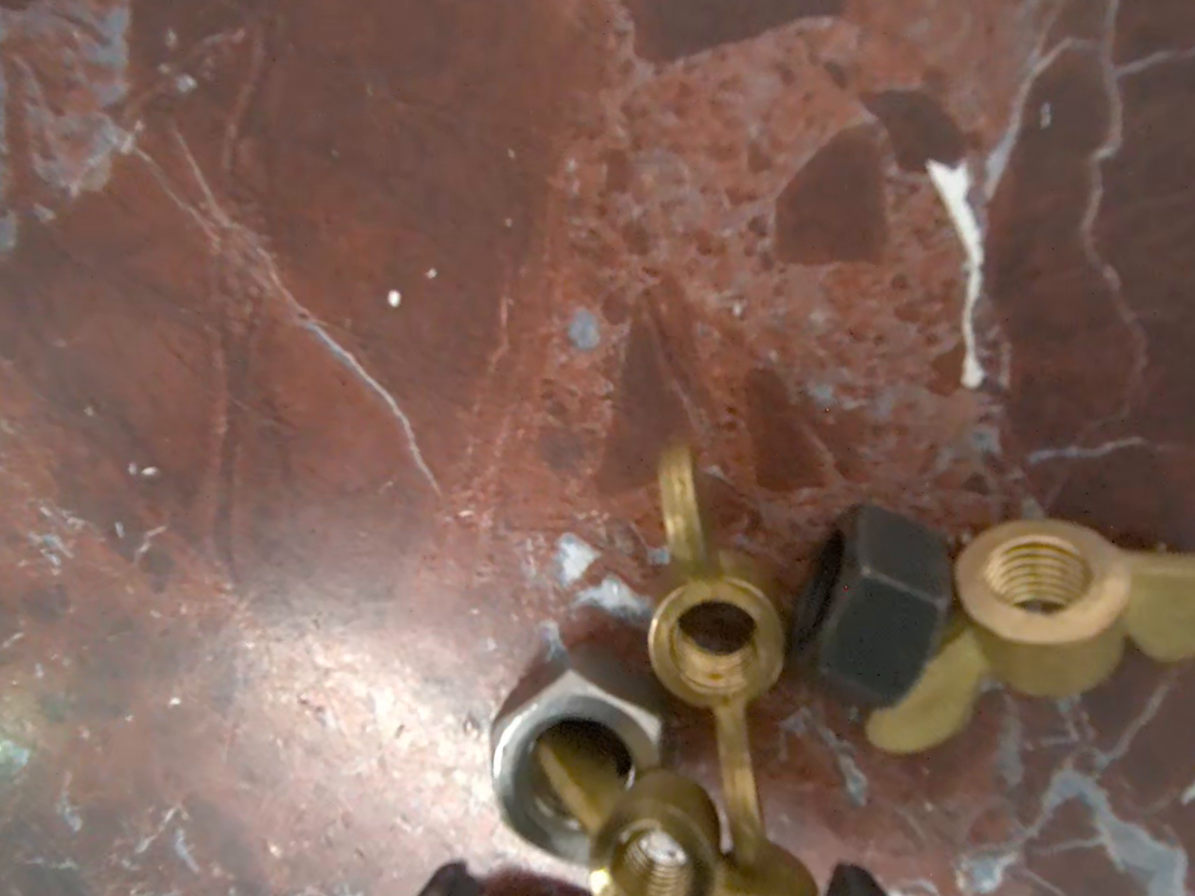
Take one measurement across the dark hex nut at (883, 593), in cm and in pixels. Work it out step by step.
Real size ≈ 2.1 cm
Edges: (834, 691), (919, 523)
Apparent size = √((919 − 834)² + (691 − 523)²) = 188 px
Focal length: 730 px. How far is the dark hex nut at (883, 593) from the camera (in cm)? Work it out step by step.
Depth = focal length × real size / apparent size = 730 × 2.1 / 188 = 8.2 cm
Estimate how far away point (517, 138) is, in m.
0.097
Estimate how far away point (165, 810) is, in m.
0.118
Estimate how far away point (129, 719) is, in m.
0.116
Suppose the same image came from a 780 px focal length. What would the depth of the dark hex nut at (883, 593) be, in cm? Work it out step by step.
Depth = focal length × real size / apparent size = 780 × 2.1 / 188 = 8.7 cm
